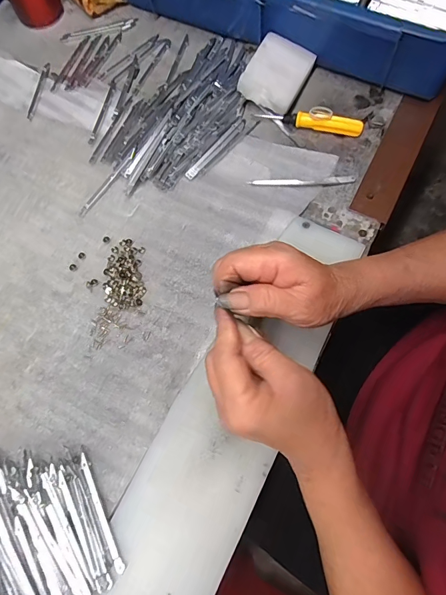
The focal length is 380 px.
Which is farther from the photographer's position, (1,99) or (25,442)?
(1,99)

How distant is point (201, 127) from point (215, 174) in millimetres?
55

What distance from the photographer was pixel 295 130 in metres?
0.407

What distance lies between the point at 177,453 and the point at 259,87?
1.201ft

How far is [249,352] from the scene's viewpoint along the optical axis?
0.250 metres

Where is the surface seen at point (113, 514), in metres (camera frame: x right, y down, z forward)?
(-0.086, 0.169, 0.295)

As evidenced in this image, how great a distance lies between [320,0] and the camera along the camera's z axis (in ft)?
1.164

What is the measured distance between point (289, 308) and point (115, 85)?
36.0 cm

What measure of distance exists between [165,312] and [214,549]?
0.194 metres

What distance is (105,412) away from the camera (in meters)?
0.325

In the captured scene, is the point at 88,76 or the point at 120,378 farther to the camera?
the point at 88,76

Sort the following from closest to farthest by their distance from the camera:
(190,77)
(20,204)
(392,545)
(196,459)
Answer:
(392,545) < (196,459) < (20,204) < (190,77)

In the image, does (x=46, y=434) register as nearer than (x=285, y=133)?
Yes

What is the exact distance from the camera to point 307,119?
397 millimetres

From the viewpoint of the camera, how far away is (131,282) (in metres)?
0.361

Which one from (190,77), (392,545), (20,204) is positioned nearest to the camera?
(392,545)

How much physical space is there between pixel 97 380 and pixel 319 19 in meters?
0.400

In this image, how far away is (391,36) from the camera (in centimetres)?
34.8

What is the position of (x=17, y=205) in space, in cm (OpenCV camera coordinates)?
(-21.4, -9.5, 39.8)

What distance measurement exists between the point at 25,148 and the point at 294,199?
0.982 feet

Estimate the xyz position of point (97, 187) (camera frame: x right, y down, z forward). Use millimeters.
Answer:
(-131, -115, 399)

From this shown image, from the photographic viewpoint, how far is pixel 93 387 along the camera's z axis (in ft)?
1.095

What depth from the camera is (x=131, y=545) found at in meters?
0.284
